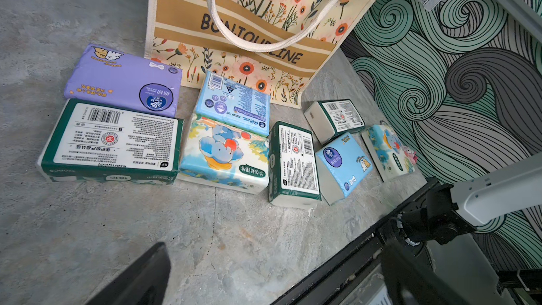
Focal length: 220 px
Query: If a detector's box slid from the purple pack at 116,79 onto the light blue pack at 230,103 by mistake, did it slide right or left?
Result: right
Query: Dragging the mouse pointer from the light blue pack at 230,103 to the purple pack at 116,79 in this image, which way would it move, left or right?
Result: left
